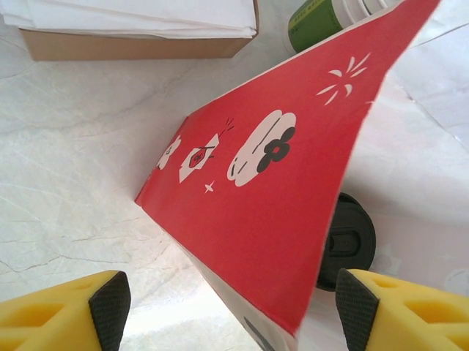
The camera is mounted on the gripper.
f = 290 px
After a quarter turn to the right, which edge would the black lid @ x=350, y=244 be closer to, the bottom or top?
bottom
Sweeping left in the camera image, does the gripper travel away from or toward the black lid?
away from
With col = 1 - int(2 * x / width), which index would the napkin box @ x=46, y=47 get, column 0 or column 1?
column 1
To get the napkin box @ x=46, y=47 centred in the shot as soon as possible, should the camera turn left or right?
left
